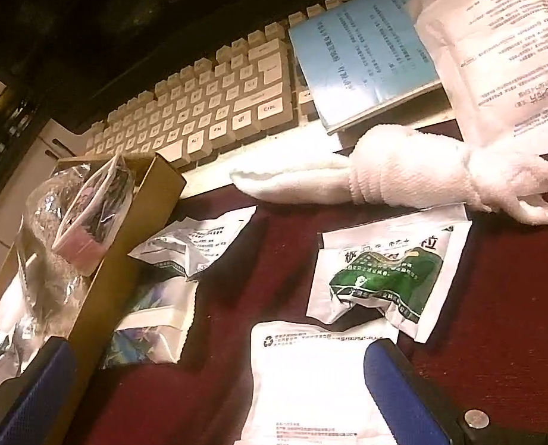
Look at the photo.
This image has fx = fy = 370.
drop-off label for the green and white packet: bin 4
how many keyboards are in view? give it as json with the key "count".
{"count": 1}
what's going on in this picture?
a gripper is reaching over a dark red surface with several small packets, a knotted white cloth, an open box of plastic-wrapped things and an old beige keyboard.
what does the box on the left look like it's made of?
it looks like it's made of cardboard.
Which is closer: the white packet @ (315, 406), the spot at pixel (216, 57)? Answer in JSON.
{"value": "white packet @ (315, 406)"}
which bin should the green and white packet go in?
bin 4
So how far is the spot at pixel (68, 288) from the white packet @ (315, 406) (m)? Answer in JSON.
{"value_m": 0.203}
Depth difference? the spot at pixel (268, 157) vs. the spot at pixel (160, 413). (in m) Answer in JSON.
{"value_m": 0.086}
